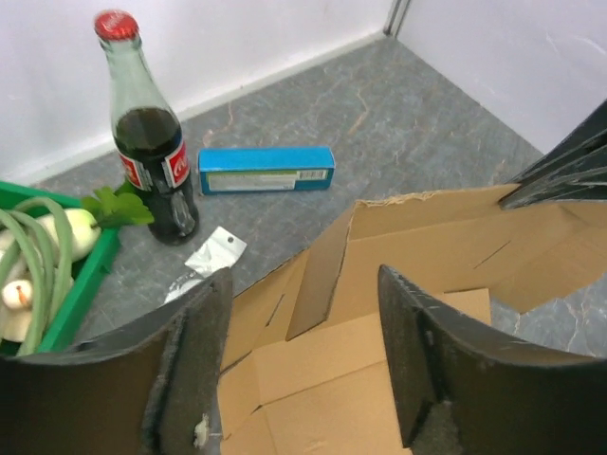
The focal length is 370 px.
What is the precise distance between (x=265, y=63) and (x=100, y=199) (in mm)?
420

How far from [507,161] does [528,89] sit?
0.484 ft

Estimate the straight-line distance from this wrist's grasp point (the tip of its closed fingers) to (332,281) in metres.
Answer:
0.035

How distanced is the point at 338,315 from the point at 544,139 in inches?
22.72

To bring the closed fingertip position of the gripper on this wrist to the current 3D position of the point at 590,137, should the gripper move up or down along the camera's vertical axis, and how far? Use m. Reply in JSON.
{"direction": "up", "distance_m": 0.068}

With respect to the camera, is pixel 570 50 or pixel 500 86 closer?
pixel 570 50

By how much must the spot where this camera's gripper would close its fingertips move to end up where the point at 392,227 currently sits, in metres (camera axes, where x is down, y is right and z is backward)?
(-0.020, 0.055, -0.088)

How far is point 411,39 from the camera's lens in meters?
0.818

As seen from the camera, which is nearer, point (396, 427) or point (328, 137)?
point (396, 427)

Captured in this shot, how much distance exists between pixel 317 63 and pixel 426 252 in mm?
543

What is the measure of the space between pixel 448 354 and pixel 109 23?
0.292 meters

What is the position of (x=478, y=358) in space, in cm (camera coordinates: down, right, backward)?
(2.2, 2.9, -6.3)

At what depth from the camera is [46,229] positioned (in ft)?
1.261

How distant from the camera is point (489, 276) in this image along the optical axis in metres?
0.433

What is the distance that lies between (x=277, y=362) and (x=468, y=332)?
319mm

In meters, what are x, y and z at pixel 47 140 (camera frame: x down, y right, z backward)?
(-0.120, -0.357, -0.502)

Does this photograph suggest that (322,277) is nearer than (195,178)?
Yes

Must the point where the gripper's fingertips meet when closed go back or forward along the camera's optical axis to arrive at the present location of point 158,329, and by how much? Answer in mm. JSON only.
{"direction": "back", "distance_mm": 65}

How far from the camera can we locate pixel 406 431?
0.109 meters

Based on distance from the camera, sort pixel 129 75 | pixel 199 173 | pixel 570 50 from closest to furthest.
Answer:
pixel 129 75 < pixel 199 173 < pixel 570 50

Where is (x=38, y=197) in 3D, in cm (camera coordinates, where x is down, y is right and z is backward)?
(-3.4, -29.9, -40.6)

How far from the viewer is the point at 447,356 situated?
77 mm

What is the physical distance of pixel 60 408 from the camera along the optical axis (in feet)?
0.170

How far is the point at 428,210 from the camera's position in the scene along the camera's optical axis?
225 mm

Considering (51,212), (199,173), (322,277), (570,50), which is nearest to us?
(322,277)

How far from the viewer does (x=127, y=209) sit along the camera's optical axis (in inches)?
14.82

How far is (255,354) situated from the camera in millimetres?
365
